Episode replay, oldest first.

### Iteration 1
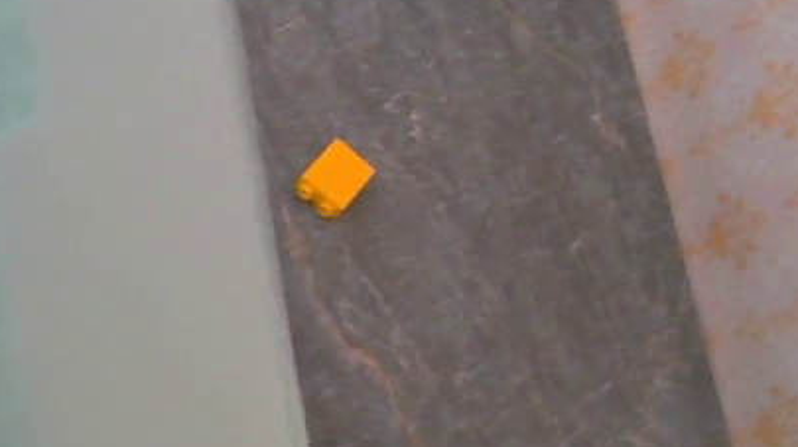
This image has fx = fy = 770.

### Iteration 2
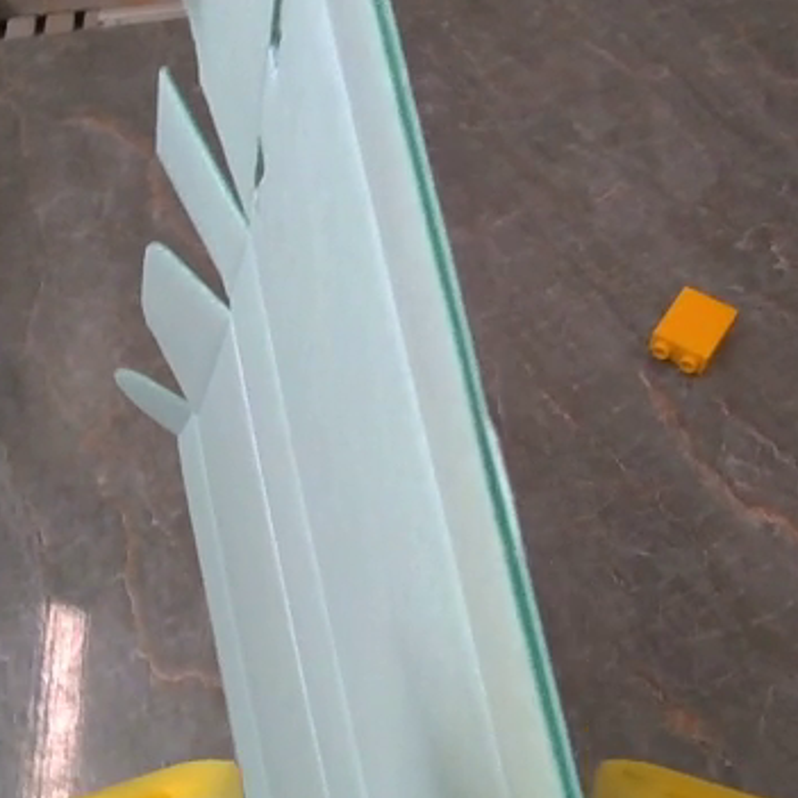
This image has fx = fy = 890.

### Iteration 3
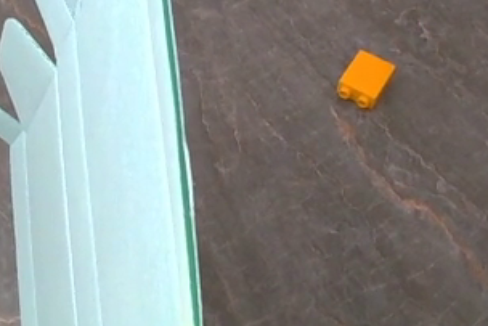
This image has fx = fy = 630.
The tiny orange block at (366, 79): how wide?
3.5cm
